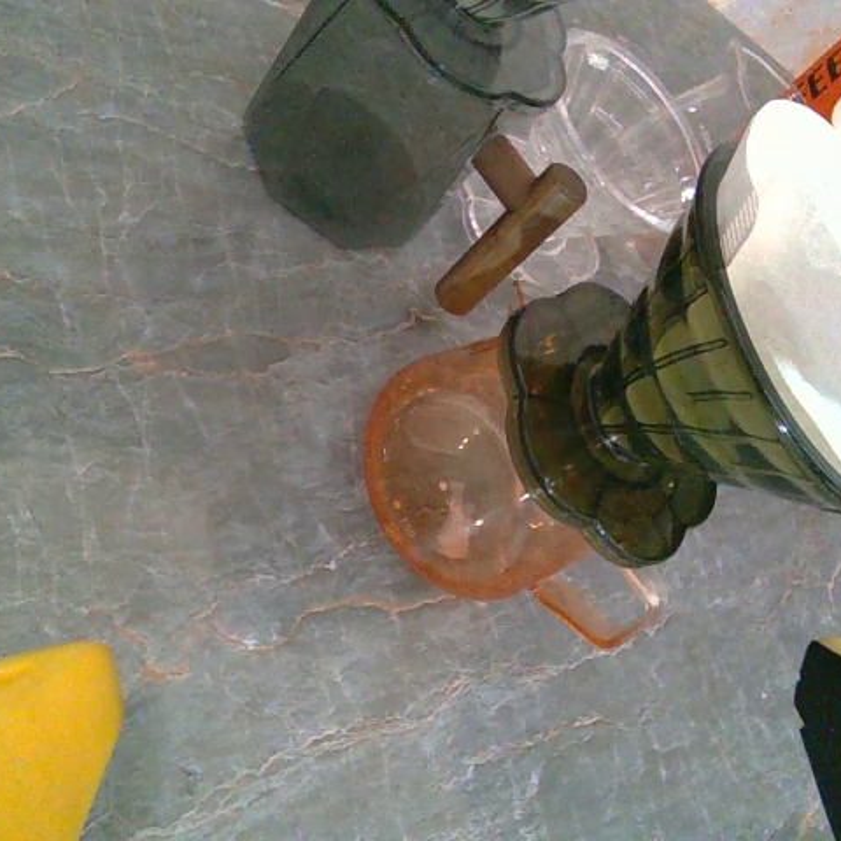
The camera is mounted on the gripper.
If a pan meant to centre the dark dripper near x=631, y=438 went the wrong way, which edge of the view would the dark dripper near x=631, y=438 drift toward, right or left?
Right.

After a vertical flip of this frame, where would the dark dripper near x=631, y=438 appear: left or right?
Right.

Compared with the dark dripper near x=631, y=438, does the orange cup near x=456, y=475 need the focus ring turned more toward minimum focus?
No.

